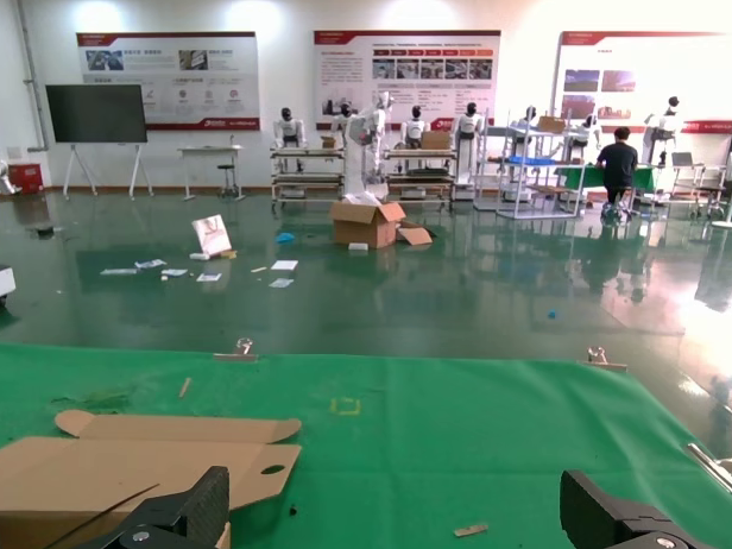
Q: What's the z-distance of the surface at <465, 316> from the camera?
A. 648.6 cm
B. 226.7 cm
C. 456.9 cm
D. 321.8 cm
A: D
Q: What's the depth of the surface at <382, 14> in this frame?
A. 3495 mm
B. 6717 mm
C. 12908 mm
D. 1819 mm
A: B
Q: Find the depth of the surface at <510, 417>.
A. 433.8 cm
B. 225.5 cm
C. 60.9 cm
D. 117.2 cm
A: C
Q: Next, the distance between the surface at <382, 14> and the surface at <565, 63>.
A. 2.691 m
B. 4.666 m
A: A
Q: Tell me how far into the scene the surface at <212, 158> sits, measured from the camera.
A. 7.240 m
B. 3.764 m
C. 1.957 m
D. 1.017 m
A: A
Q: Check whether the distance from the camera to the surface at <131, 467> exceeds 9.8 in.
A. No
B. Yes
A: B
